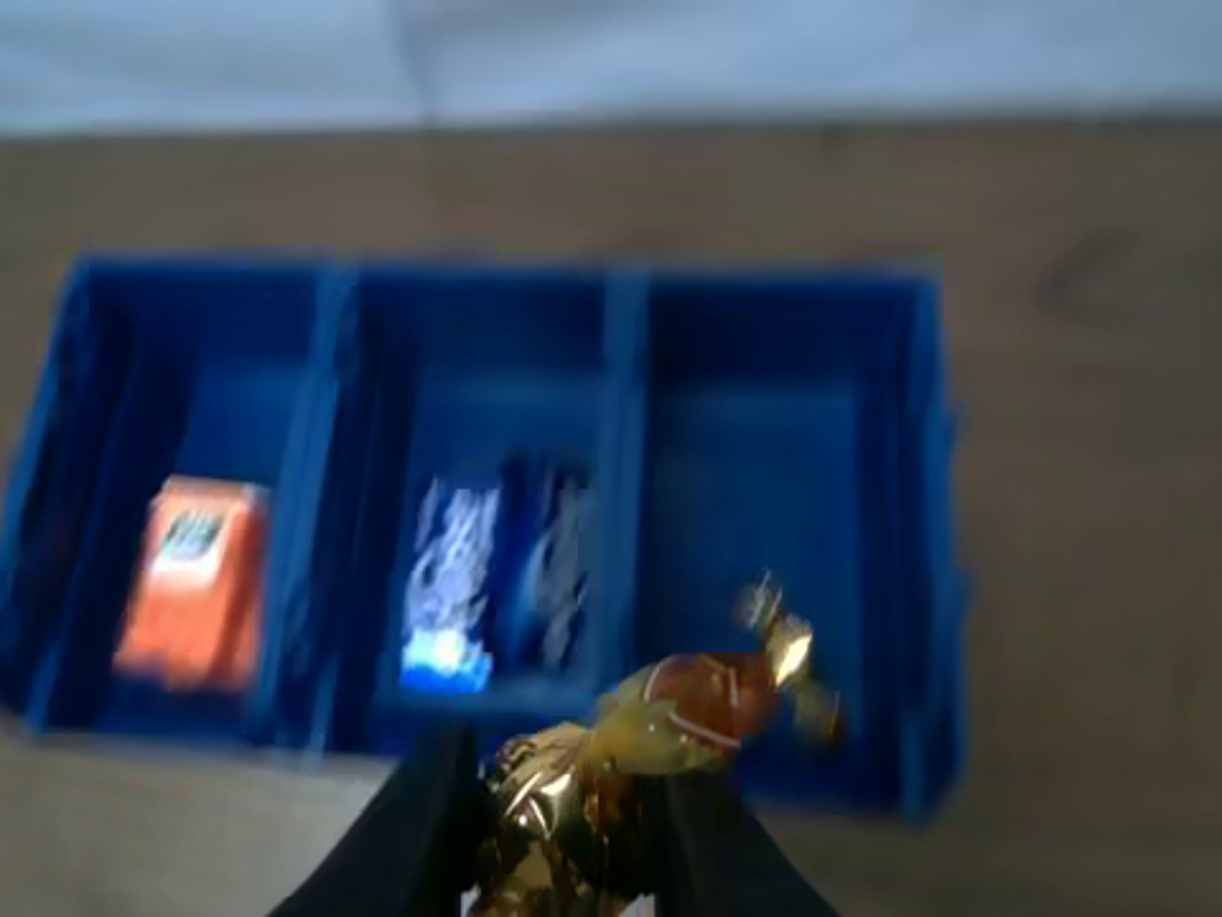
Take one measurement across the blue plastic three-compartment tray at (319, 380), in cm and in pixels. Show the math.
Physical size: about 29.2 cm
Opposite edges: (18, 458), (950, 548)
Size in the image = sqrt((950 - 18)^2 + (548 - 458)^2) = 936 px
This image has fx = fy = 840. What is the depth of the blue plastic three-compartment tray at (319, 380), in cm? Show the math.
Distance = focal length * physical size / size in the image = 840 * 29.2 / 936 = 26.2 cm
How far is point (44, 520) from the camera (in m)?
0.274
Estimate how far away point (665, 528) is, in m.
0.329
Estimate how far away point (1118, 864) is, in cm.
28.2
